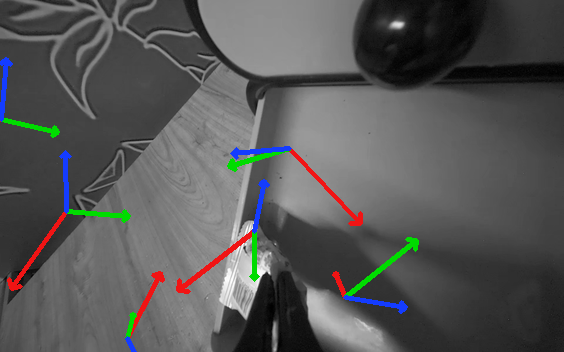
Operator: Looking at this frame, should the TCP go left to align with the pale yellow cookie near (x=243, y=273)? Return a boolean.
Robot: true
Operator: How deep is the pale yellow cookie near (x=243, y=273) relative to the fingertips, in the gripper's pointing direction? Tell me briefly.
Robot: Around 0.4 in to go.
